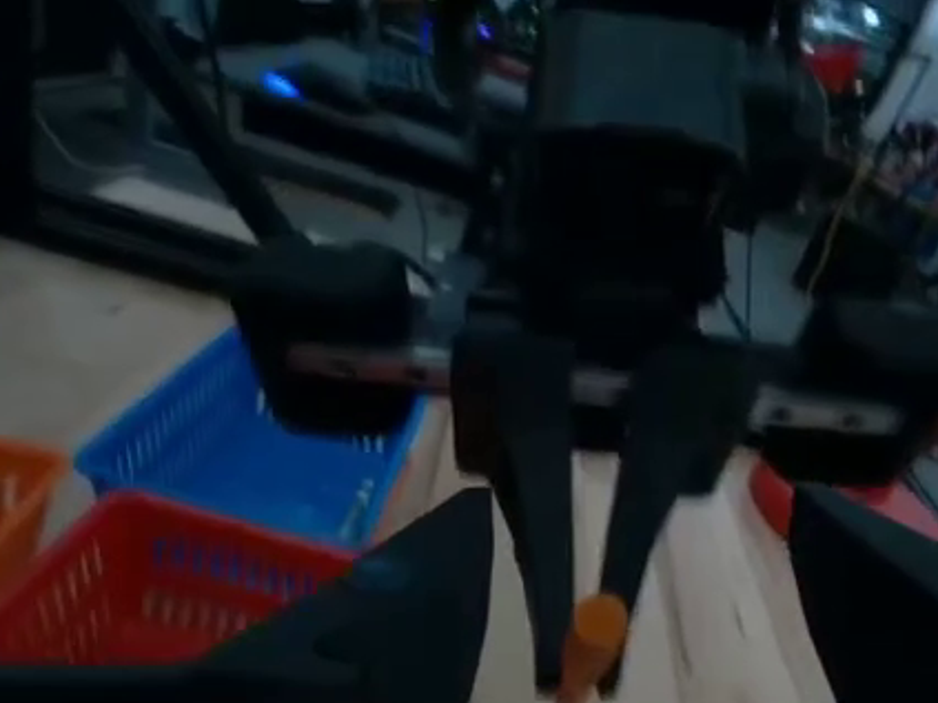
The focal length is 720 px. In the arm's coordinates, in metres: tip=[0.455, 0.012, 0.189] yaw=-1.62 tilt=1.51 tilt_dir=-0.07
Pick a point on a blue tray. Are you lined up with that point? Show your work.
Blue tray: pixel (198, 446)
Spot straight below the gripper: below the image
Offset right in the image: about -0.150 m
Offset up in the image: about 0.224 m
Image right, in the arm's axes = (cos(yaw), sin(yaw)) = (cos(-1.62), sin(-1.62)) = (-0.049, -0.999)
Image up, in the arm's axes = (-sin(yaw), cos(yaw)) = (0.999, -0.049)
Move = offset right * image right + offset up * image up = -0.150 * (-0.049, -0.999) + 0.224 * (0.999, -0.049) = (0.231, 0.139) m
New position = tip + move = (0.455, 0.012) + (0.231, 0.139) = (0.686, 0.151) m
Length of the move = sqrt(0.231^2 + 0.139^2) = 0.270 m
Lined up (within 0.02 m)? 0.270 >= 0.02, so no
